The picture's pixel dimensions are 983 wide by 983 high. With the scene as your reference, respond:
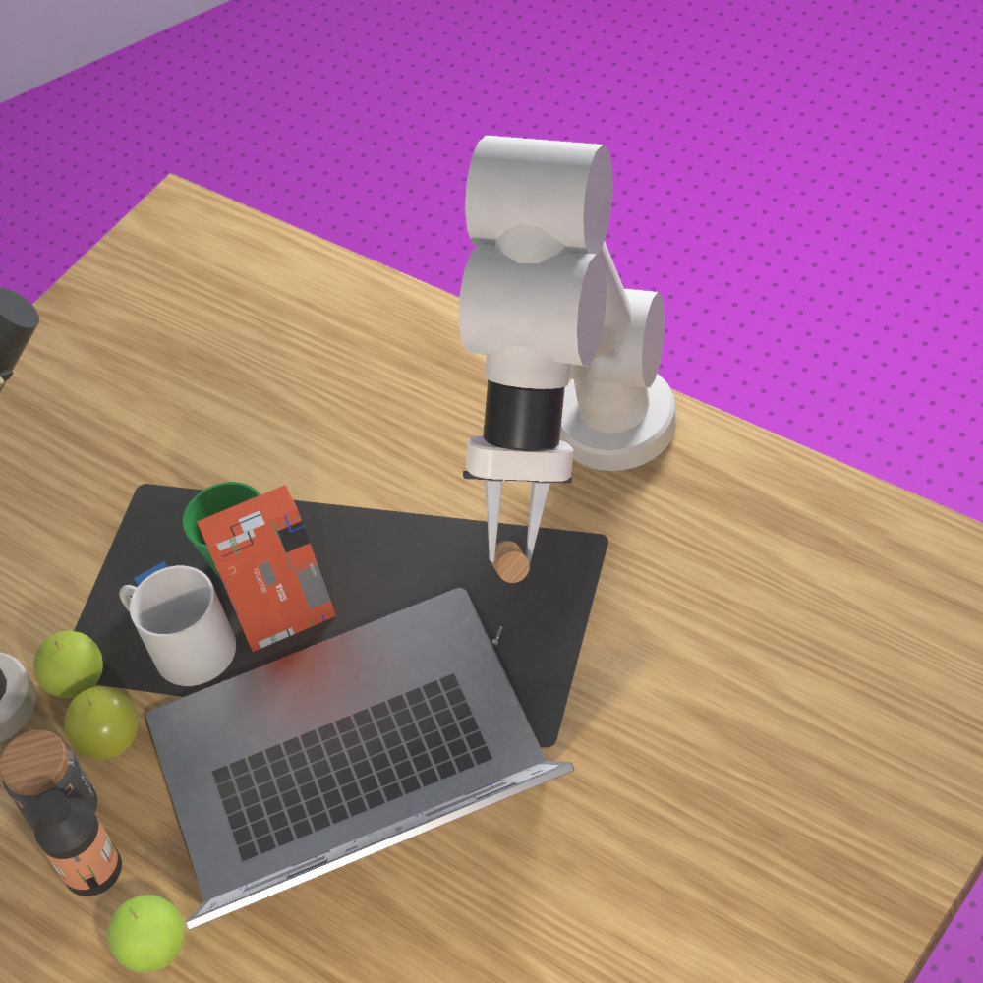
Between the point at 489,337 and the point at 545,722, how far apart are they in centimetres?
43.1

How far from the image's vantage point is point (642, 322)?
2.066m

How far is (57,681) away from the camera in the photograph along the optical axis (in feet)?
6.819

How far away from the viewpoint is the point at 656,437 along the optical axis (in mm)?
2183

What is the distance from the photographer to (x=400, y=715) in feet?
6.671

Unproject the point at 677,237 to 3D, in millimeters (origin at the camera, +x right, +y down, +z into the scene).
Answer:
(342, -466, 3691)

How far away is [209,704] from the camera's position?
6.816ft

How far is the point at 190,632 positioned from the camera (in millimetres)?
2043

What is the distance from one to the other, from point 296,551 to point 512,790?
16.16 inches

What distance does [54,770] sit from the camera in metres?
1.946

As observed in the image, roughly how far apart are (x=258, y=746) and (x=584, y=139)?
6.959ft

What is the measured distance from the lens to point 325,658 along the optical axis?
2.092 meters

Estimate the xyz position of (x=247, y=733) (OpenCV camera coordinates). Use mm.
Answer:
(-249, 247, 2048)

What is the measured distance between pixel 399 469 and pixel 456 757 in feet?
1.288

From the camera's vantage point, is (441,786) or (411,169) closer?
(441,786)

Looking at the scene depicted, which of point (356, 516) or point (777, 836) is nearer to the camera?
point (777, 836)

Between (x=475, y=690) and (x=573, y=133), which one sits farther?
(x=573, y=133)
